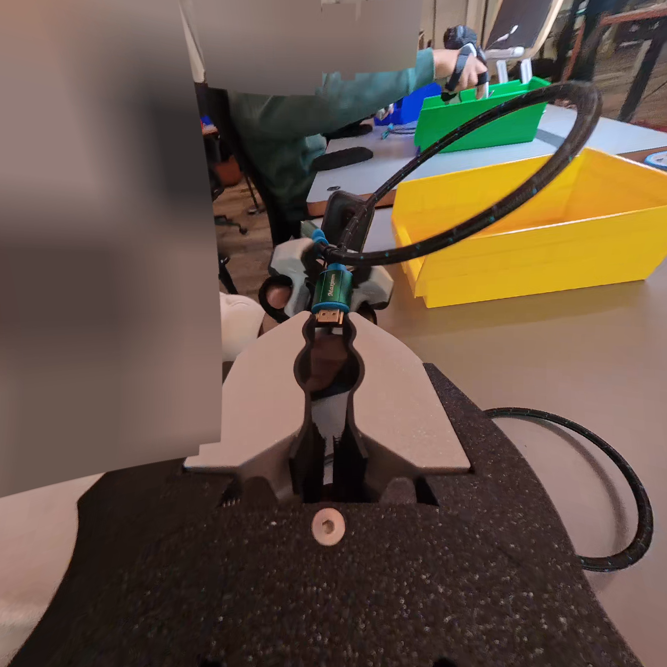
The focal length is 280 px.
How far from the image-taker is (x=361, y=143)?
1007 mm

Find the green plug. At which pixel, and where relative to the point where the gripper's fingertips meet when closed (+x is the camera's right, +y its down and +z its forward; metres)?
(331, 288), offset (0.001, -0.014, -0.005)

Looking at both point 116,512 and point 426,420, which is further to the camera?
point 426,420

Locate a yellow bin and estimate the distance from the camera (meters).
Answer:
[541, 245], 0.305 meters

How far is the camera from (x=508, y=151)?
672mm

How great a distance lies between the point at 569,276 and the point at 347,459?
33.9cm

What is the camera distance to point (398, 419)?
75 mm

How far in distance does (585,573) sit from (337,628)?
0.787 feet

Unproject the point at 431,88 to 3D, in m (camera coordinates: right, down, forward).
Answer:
(0.366, -0.911, 1.039)

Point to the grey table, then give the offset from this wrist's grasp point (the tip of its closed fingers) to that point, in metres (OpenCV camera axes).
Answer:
(505, 361), offset (0.187, 0.038, 0.156)

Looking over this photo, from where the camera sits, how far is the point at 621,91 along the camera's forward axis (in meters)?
3.257

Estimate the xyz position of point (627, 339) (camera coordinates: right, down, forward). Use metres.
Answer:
(0.308, 0.006, 0.293)

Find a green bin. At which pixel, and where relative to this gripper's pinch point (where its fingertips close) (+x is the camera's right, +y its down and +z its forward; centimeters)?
[497, 133], offset (40.8, -48.7, 54.9)

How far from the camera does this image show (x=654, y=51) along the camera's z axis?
1.925 m

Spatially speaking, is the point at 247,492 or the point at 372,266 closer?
the point at 247,492

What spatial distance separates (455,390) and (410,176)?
0.717 meters

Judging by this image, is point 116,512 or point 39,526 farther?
point 39,526

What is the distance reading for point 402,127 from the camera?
1054 millimetres

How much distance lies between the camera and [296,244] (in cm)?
15.5

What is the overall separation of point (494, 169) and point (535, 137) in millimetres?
459

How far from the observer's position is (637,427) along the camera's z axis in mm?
233
